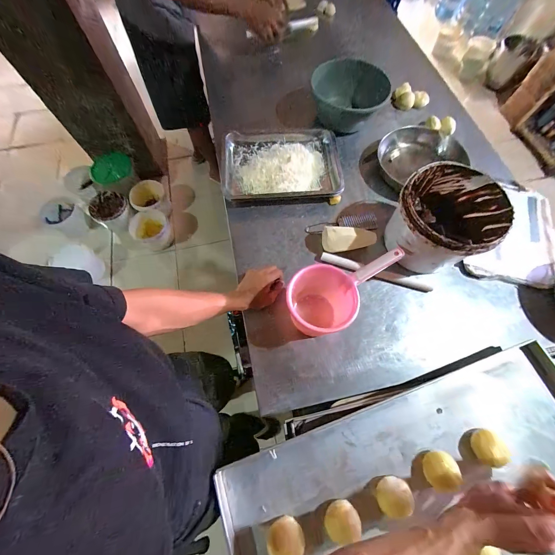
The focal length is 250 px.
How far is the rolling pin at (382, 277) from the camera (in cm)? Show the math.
Opposite edges: (320, 256), (431, 291)
True size ≈ 29.9 cm
Apparent size = √((431 − 320)² + (291 − 256)²) = 116 px
Depth = focal length × true size ÷ apparent size = 250 × 29.9 ÷ 116 = 64.4 cm
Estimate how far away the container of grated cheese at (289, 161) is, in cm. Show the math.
Opposite edges: (221, 163), (341, 167)
True size ≈ 36.1 cm
Apparent size = √((341 − 221)² + (167 − 163)²) = 120 px
Depth = focal length × true size ÷ apparent size = 250 × 36.1 ÷ 120 = 75.2 cm
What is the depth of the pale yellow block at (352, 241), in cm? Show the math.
Opposite edges: (321, 238), (377, 238)
True size ≈ 14.4 cm
Apparent size = 377 − 321 = 56 px
Depth = focal length × true size ÷ apparent size = 250 × 14.4 ÷ 56 = 64.3 cm
